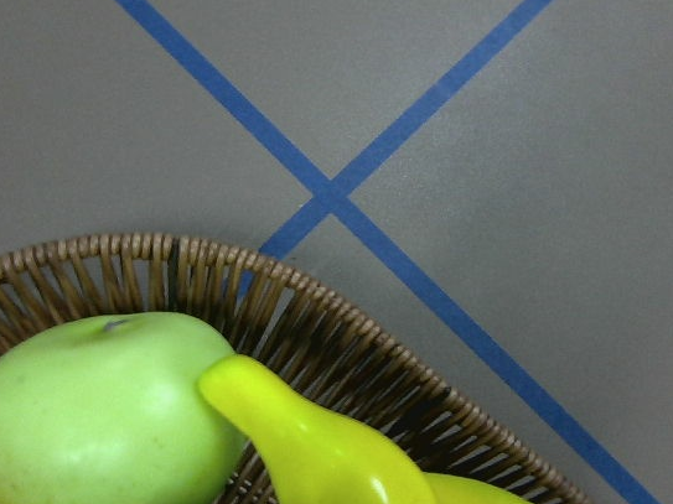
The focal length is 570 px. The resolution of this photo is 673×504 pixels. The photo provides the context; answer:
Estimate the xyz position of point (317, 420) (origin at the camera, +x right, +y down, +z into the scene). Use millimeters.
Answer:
(-4, 39, 131)

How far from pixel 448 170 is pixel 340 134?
5.2 cm

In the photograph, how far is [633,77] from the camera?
0.29 m

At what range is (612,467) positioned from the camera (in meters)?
0.24

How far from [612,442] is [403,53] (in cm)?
19.7

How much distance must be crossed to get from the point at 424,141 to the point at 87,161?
0.472 feet

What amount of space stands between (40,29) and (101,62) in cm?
2.8

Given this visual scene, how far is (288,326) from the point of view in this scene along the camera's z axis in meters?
0.20

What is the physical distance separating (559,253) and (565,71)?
9.5 cm

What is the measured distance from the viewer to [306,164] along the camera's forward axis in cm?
24.6

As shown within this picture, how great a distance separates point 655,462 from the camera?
249mm

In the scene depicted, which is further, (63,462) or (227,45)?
(227,45)

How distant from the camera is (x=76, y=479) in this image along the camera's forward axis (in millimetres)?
138

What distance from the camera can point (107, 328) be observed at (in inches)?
6.39

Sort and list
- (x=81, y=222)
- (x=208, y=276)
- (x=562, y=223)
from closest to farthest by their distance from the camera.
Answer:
(x=208, y=276)
(x=81, y=222)
(x=562, y=223)

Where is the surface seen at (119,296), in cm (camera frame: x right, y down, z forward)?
(-7.3, 1.5, 19.3)

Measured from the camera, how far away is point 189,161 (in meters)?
0.24

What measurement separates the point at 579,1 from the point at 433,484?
0.872 ft

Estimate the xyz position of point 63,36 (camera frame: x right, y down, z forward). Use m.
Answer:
(-0.113, -0.090, 0.236)

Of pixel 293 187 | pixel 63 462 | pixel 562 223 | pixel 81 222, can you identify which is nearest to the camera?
pixel 63 462

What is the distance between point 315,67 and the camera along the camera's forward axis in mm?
257

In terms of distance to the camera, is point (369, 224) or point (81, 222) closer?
point (81, 222)

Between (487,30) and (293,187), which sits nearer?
(293,187)
